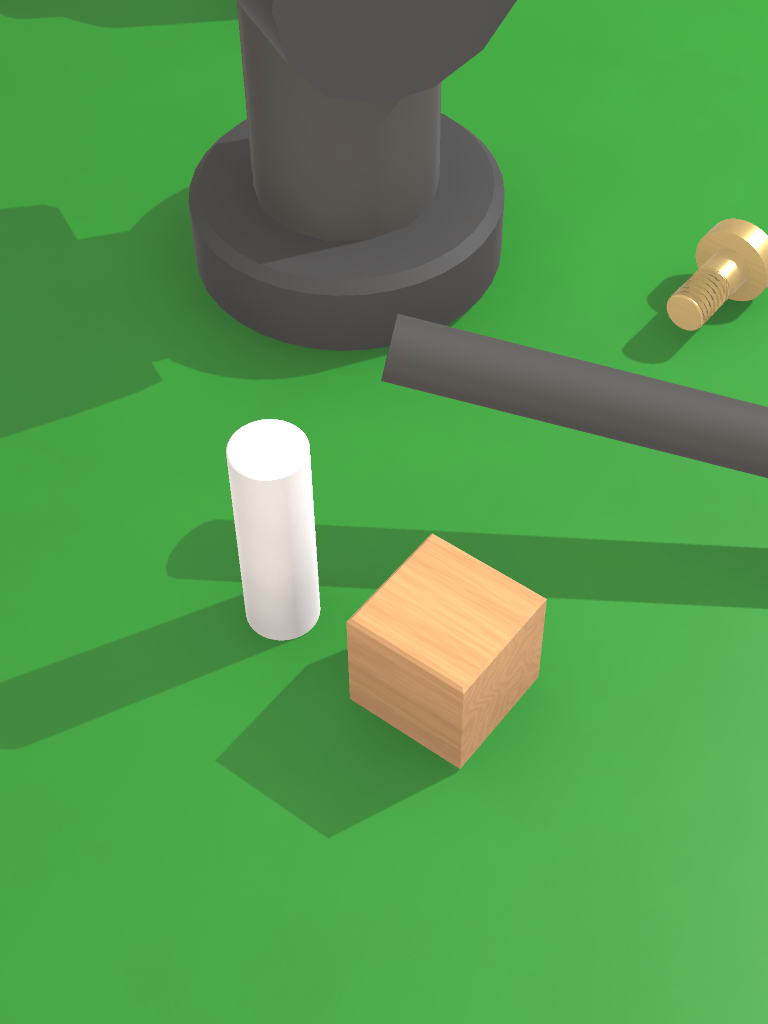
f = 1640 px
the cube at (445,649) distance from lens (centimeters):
47.0
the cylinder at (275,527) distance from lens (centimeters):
48.1
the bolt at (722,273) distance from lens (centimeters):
60.3
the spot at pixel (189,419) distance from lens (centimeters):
58.9
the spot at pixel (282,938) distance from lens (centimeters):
45.8
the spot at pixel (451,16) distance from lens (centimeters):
52.5
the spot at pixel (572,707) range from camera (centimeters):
50.7
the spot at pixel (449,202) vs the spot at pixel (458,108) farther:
spot at pixel (458,108)
